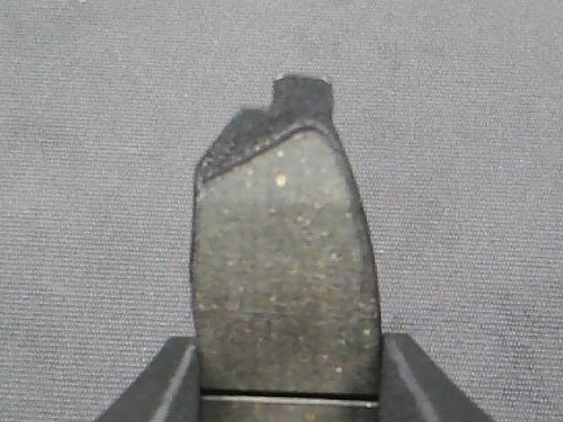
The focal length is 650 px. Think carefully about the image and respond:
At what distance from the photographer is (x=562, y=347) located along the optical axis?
0.31 m

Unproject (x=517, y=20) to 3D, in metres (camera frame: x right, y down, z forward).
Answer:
(0.139, -0.112, 0.386)

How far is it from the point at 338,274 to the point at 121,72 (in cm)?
28.7

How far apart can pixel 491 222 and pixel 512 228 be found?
1.1 cm

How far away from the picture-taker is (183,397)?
10.0 cm

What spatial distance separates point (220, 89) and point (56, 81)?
3.56 inches

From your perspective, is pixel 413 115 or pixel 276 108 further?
pixel 413 115

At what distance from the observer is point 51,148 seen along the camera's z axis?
0.35 m

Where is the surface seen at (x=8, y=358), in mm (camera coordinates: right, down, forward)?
(-126, 68, 301)

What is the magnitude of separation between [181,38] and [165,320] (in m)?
0.17

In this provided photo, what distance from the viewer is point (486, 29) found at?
15.08 inches

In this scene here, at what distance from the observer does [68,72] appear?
1.205 ft

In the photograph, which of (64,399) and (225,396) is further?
(64,399)

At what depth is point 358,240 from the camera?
0.11 metres

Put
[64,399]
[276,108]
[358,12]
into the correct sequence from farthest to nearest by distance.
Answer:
1. [358,12]
2. [64,399]
3. [276,108]

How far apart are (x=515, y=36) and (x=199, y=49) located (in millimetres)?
183

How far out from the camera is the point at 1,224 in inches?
12.94

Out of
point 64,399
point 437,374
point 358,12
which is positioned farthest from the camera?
point 358,12

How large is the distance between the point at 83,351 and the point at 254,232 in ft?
0.71

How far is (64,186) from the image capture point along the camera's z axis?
0.34m

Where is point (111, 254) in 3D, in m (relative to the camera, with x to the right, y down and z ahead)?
(-0.084, 0.022, 0.323)

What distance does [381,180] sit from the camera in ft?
1.12

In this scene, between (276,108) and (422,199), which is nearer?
(276,108)
